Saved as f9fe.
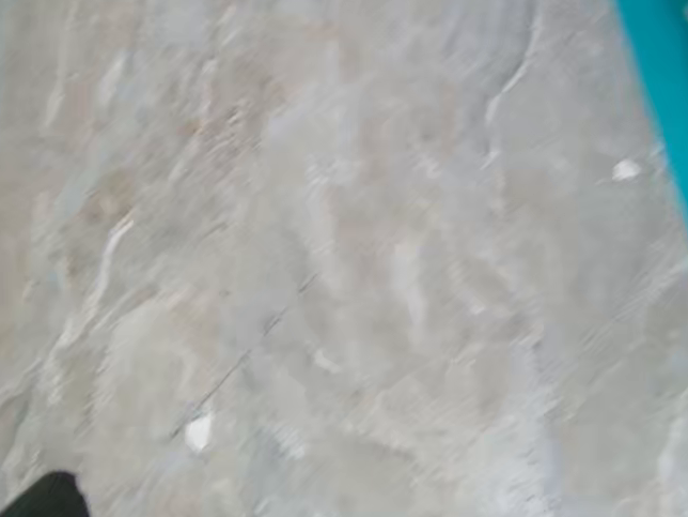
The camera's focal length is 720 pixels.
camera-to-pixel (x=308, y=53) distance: 34.1 cm.
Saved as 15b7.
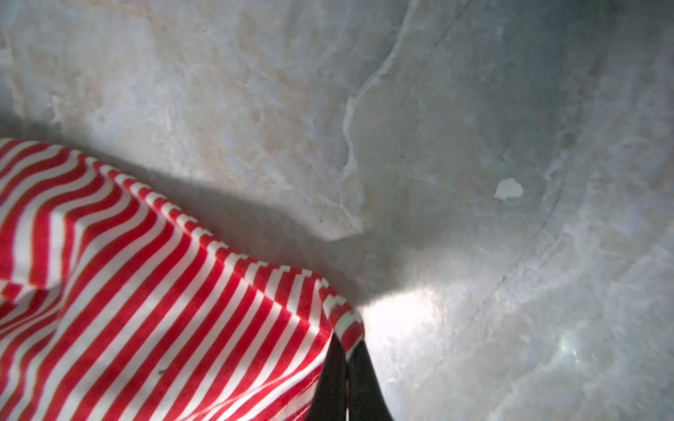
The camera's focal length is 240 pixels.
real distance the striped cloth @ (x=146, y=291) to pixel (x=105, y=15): 10.4 cm.
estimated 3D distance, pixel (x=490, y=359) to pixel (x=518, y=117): 9.2 cm.
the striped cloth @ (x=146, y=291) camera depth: 10.4 cm.
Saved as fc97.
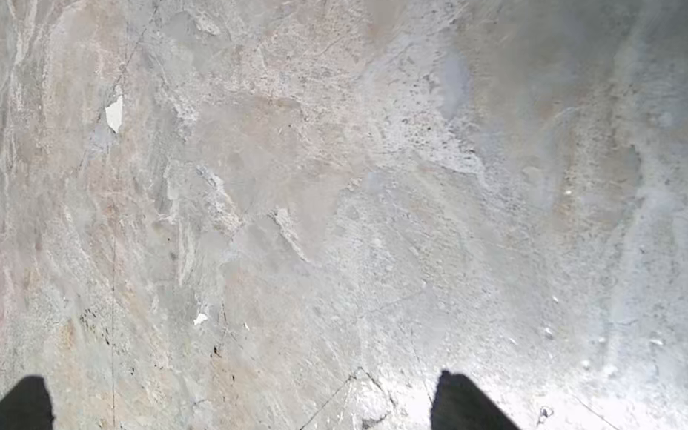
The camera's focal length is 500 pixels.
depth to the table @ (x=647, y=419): 17.5 cm.
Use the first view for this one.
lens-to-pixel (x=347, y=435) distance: 35.2 cm.
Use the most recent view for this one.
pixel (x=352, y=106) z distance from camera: 18.7 cm.
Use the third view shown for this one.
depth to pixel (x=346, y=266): 20.9 cm.
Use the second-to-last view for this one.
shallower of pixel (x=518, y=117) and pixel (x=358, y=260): Pixel (x=518, y=117).
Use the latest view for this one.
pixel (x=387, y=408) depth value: 21.9 cm.
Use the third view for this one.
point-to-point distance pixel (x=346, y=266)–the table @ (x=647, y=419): 9.6 cm.
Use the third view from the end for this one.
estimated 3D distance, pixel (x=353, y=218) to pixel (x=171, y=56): 13.7 cm.
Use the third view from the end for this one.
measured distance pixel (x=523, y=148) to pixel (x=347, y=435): 14.8 cm.
